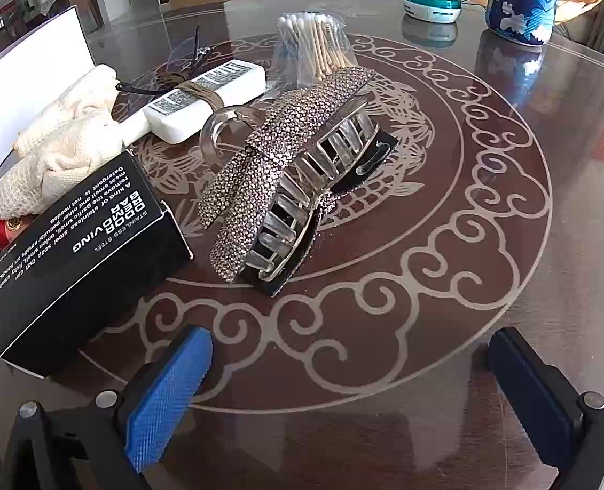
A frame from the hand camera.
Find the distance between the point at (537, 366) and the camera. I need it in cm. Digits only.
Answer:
7.2
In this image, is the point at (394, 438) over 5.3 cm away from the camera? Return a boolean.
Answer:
True
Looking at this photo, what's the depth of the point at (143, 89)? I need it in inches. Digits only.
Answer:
10.1
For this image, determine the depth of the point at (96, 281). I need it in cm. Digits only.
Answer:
10.7
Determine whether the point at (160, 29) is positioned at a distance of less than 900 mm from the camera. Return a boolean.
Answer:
True
